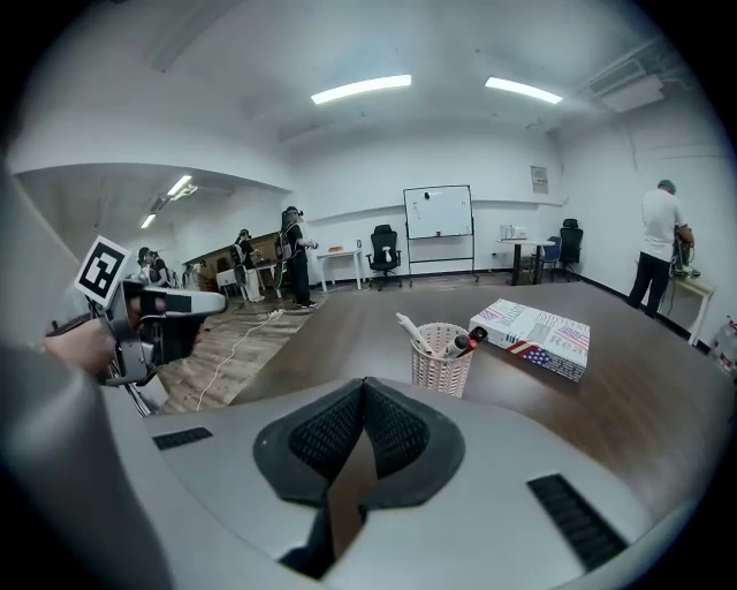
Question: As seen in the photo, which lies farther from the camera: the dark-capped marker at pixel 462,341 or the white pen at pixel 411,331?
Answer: That's the white pen.

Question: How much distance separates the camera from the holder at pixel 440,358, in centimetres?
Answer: Estimated at 18.9 centimetres.

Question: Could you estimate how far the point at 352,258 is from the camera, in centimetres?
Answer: Approximately 342.8 centimetres.

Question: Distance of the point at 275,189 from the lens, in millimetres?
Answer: About 2783 millimetres.

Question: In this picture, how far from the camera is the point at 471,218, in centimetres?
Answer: It's about 270.0 centimetres away.

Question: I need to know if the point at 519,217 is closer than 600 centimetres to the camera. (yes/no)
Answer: Yes

